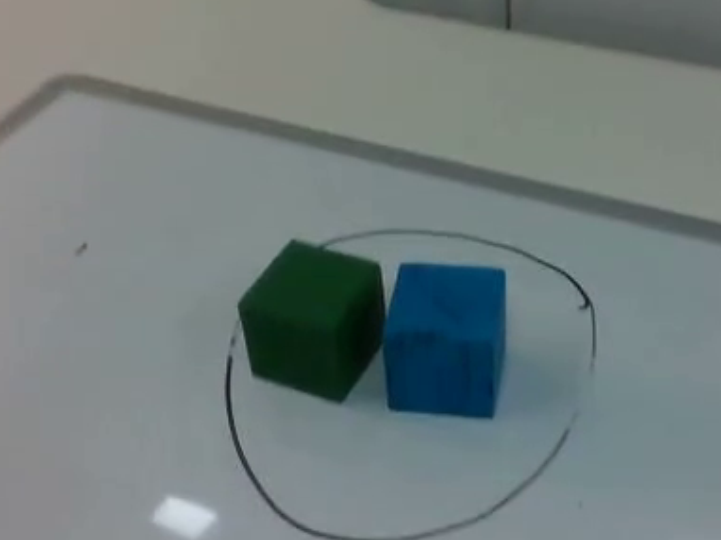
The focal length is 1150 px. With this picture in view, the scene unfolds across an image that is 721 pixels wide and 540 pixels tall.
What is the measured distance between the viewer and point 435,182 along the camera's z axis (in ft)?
2.186

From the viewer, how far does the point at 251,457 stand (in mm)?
515

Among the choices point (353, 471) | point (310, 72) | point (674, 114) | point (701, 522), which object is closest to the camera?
point (701, 522)

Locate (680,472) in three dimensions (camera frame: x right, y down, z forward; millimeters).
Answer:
(138, 88, 487)

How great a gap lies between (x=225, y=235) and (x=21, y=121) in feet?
0.624

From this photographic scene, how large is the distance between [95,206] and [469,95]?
0.243 meters

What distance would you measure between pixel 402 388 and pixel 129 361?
0.144m

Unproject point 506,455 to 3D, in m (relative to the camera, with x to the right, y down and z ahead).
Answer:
(0.065, 0.082, 0.502)

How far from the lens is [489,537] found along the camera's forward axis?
0.470m

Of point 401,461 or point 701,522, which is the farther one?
point 401,461

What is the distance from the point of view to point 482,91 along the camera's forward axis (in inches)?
29.21

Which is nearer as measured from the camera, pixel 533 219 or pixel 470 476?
pixel 470 476

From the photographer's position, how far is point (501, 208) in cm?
64.3

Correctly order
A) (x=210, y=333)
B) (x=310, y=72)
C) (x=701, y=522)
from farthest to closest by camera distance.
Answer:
(x=310, y=72) > (x=210, y=333) > (x=701, y=522)

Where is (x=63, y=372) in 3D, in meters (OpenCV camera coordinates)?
(-0.144, 0.050, 0.570)

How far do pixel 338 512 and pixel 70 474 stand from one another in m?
0.124

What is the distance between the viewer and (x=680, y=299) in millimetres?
572

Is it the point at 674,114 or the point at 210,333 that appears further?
the point at 674,114

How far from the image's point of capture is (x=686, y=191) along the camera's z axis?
0.643 metres

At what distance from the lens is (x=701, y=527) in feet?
1.521

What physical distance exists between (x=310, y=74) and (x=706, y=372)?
0.359 meters

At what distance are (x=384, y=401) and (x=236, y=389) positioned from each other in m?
0.071

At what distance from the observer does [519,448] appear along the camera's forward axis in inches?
19.87
